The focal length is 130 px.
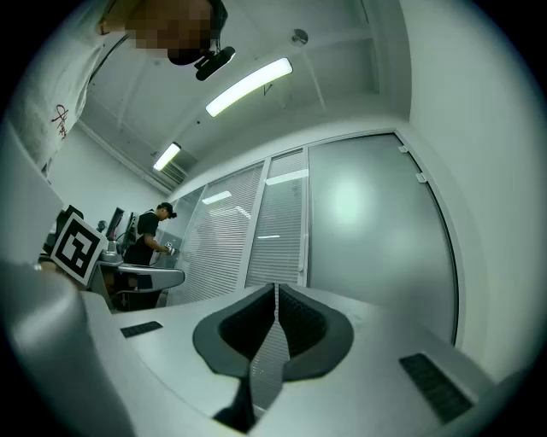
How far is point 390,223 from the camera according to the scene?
592mm

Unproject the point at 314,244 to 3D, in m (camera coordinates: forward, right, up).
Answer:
(0.752, 0.242, -0.160)

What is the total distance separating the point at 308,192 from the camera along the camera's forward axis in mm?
938

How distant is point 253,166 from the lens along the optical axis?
4.972 feet

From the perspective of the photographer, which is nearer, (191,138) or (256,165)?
(256,165)

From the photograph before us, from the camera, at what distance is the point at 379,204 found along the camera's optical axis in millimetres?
667

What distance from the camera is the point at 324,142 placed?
44.55 inches

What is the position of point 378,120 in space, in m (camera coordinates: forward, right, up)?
(0.938, 1.082, 1.023)

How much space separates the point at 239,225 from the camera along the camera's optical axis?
3.680ft

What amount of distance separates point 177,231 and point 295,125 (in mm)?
2366

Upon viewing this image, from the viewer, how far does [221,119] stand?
2152mm

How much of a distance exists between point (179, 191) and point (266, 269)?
3175mm

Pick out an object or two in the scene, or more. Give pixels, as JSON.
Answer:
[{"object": "glass door", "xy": [376, 231]}]

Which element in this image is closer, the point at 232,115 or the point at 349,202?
the point at 349,202

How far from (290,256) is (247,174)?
3.682ft

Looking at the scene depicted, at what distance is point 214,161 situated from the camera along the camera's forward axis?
233.6 centimetres

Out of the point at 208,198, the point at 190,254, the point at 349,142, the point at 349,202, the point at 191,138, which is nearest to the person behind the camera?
the point at 349,202

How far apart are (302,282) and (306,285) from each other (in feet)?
0.093
